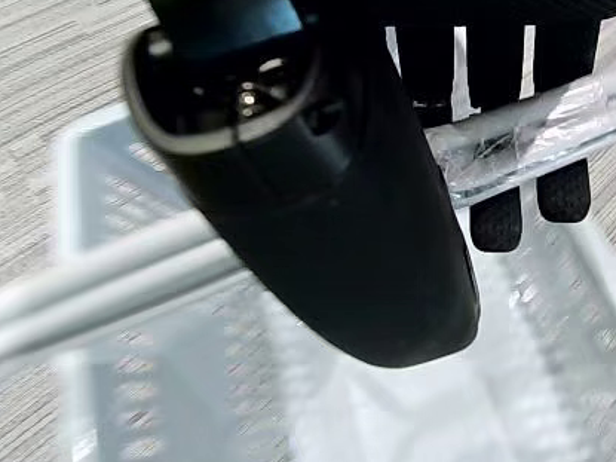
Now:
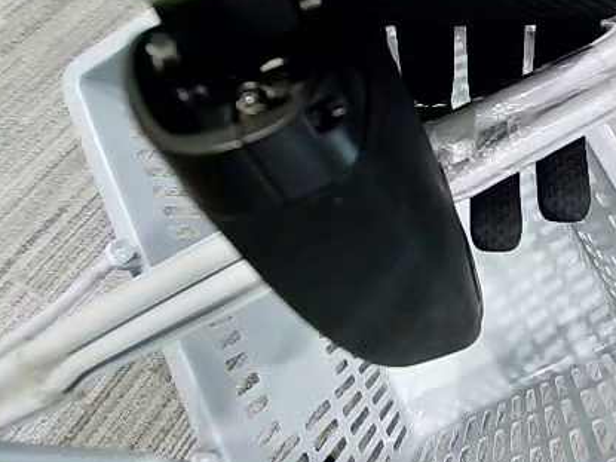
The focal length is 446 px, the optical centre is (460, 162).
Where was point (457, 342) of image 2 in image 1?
on the gripper
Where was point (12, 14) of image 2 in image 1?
hidden
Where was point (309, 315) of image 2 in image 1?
on the gripper
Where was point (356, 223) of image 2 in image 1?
on the gripper
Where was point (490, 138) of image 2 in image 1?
moved
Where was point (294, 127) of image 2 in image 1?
on the gripper
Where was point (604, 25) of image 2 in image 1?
on the gripper
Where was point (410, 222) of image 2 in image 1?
on the gripper
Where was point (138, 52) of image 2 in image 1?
on the gripper
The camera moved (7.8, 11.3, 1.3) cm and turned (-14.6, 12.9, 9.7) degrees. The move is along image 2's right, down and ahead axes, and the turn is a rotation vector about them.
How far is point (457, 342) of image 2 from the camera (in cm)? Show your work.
Same point in image 1: it moves with the camera, so can't triangulate
Estimated depth ≈ 9.9 cm
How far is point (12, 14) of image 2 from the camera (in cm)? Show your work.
Same point in image 1: hidden, so can't triangulate
Estimated depth ≈ 75.2 cm
